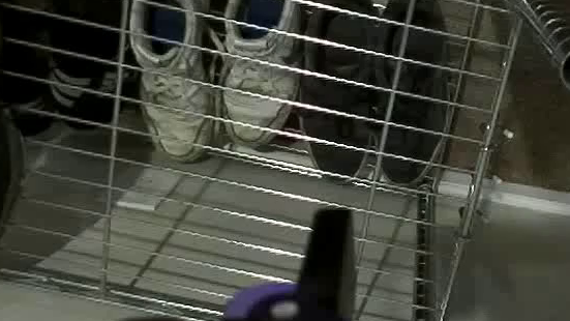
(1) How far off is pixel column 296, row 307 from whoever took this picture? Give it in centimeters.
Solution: 12cm
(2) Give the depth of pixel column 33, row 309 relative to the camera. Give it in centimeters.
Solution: 79cm
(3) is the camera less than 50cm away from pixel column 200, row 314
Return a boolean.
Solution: false
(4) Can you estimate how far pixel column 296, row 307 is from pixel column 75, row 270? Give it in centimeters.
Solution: 76cm
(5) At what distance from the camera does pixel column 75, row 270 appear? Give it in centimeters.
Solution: 85cm
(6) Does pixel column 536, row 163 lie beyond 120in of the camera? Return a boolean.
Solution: false
